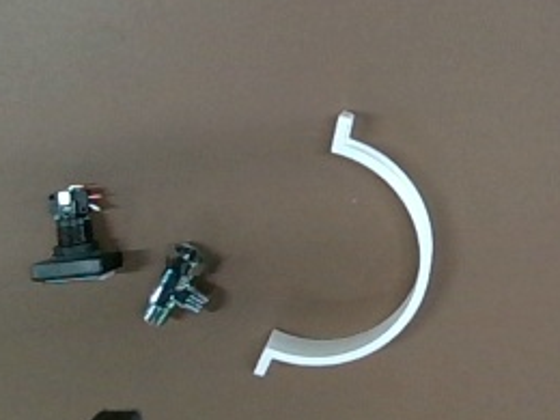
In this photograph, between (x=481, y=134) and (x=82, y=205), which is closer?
(x=481, y=134)

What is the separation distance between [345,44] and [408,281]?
0.17m

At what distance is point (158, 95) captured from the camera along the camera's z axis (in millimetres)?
589

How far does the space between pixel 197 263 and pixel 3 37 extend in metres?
0.20

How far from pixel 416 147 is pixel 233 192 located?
13.1 cm

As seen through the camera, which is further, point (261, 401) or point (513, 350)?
point (261, 401)

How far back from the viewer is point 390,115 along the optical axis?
1.829ft

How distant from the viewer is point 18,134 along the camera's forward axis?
2.027 ft

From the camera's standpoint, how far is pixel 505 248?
0.57 metres

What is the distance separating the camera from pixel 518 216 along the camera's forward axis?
1.831ft

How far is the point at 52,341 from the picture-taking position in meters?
0.66

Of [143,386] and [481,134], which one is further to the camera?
[143,386]

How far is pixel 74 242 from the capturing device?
616mm

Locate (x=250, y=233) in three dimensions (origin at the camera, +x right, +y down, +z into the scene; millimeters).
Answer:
(-18, 15, 602)

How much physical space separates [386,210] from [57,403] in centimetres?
28.4

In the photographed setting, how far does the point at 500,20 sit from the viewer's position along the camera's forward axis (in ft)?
1.72

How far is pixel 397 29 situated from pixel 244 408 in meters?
0.30

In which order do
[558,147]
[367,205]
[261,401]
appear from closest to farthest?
1. [558,147]
2. [367,205]
3. [261,401]

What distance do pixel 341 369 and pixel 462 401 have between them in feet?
0.29

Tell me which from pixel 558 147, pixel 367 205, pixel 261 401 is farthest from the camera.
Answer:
pixel 261 401

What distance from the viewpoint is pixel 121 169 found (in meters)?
0.61

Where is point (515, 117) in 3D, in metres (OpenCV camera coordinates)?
(0.157, -0.061, 0.540)

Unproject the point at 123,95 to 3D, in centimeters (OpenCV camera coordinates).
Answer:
(-10.4, -7.9, 59.4)
